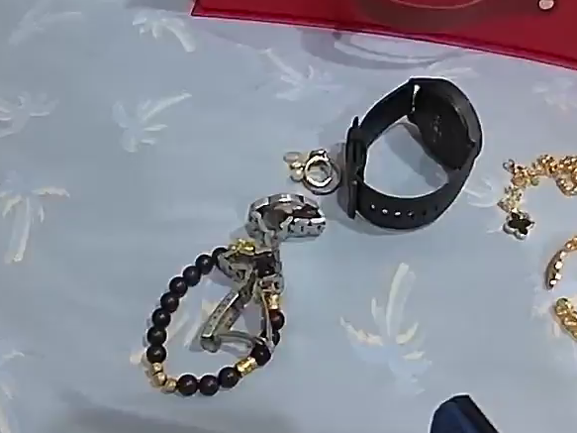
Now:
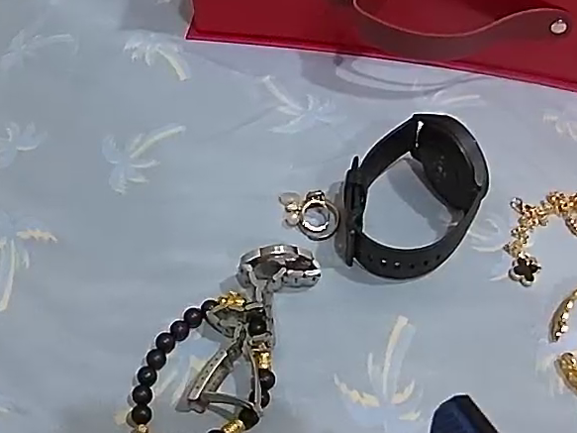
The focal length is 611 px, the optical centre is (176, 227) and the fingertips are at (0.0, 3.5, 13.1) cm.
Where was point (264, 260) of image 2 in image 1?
[272, 208]
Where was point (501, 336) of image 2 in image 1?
[497, 284]
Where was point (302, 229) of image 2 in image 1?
[306, 184]
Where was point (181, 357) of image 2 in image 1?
[193, 301]
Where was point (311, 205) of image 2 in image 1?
[314, 162]
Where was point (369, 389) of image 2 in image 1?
[374, 330]
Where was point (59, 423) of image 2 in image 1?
[73, 368]
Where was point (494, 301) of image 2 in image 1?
[490, 252]
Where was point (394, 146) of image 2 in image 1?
[392, 108]
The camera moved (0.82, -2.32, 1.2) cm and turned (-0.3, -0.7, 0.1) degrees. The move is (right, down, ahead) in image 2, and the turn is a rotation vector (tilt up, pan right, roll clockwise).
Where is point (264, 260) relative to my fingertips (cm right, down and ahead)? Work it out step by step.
In image 1: (272, 208)
Lens distortion: small
Without the rotation = (272, 208) rotated by (0.3, 0.7, -0.1) degrees = (280, 205)
Parallax in y = 205 - 260 = -55 px
Pixels from centre = 205 - 227 = -22 px
Depth = (focal length * move down - pixels from centre * move ahead) / parallax = (611 * (-2.32) - (-22) * 1.2) / (-55) = (-1417.52 - (-26.4)) / (-55) = -1391.12 / (-55) = 25.3 cm
Right of the camera = (x - centre x) * depth / focal length = (264 - 176) * 25.3 / 611 = 3.6 cm
Down from the camera = (y - centre y) * depth / focal length = (260 - 227) * 25.3 / 611 = 1.4 cm
From the fingertips = (right, down, depth) - fingertips = (3.6, 1.4, 25.3) - (0.0, 3.5, 13.1) = (3.6, -2.1, 12.2) cm
Between the fingers? no
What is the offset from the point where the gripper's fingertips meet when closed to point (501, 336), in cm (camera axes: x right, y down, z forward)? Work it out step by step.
In image 1: (497, 284)
Lens distortion: too large to triangulate
Depth by eye ≈ 23.5 cm
Right of the camera ≈ 14.1 cm
Down from the camera ≈ 4.7 cm
From the fingertips = (right, down, depth) - fingertips = (14.1, 4.7, 23.5) - (0.0, 3.5, 13.1) = (14.1, 1.2, 10.4) cm
Between the fingers? no
